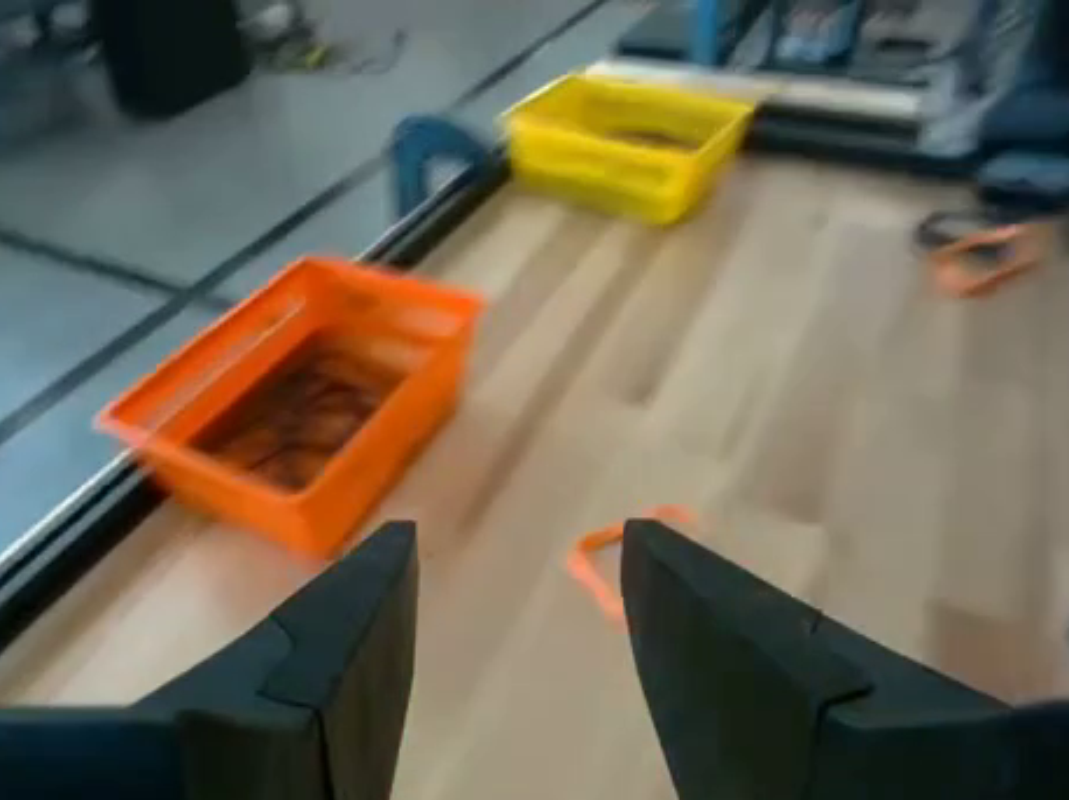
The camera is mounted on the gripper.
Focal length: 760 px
Question: I'm curious how wide the yellow basket at 638,178 is.
Answer: 16.1 centimetres

Question: I'd like the distance from the camera to the yellow basket at 638,178.
Answer: 51.2 centimetres

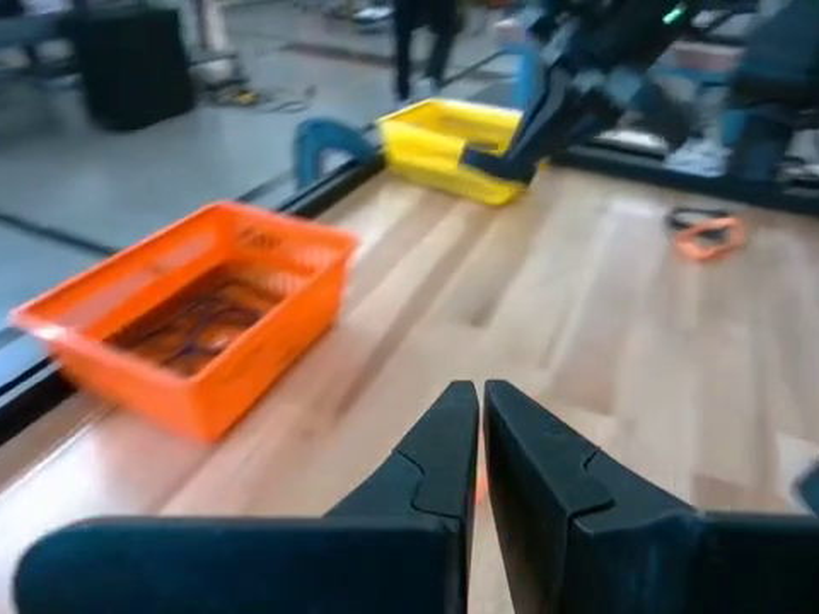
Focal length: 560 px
Question: I'm curious how wide the orange basket at 178,326 is.
Answer: 14.9 centimetres

Question: I'd like the distance from the camera to the yellow basket at 485,125.
Answer: 59.6 centimetres

